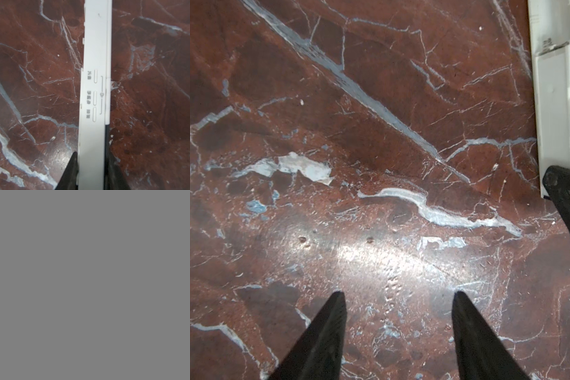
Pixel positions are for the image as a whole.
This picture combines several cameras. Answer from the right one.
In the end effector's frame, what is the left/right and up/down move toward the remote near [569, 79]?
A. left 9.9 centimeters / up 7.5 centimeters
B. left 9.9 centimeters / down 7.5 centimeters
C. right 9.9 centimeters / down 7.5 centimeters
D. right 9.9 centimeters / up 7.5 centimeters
D. right 9.9 centimeters / up 7.5 centimeters
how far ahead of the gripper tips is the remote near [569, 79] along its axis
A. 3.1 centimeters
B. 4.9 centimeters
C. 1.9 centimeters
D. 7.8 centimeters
D. 7.8 centimeters
